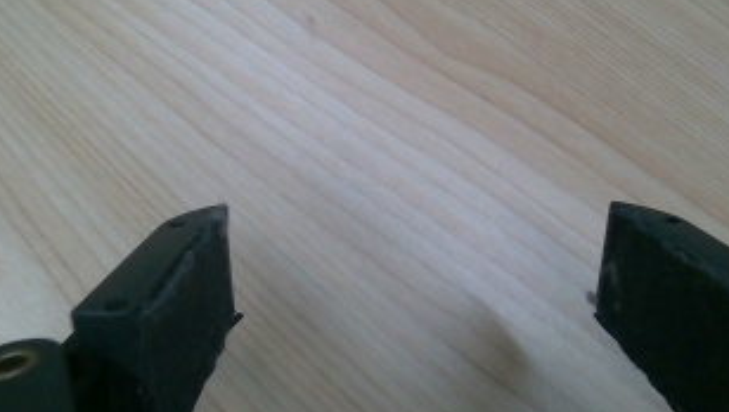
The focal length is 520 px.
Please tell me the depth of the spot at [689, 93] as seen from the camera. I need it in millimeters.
170

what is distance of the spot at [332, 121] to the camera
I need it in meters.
0.146

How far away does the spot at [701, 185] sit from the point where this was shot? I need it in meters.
0.157

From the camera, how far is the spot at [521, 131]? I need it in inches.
6.1

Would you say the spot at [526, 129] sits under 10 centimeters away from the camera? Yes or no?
No.

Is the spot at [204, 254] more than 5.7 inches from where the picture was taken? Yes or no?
No.

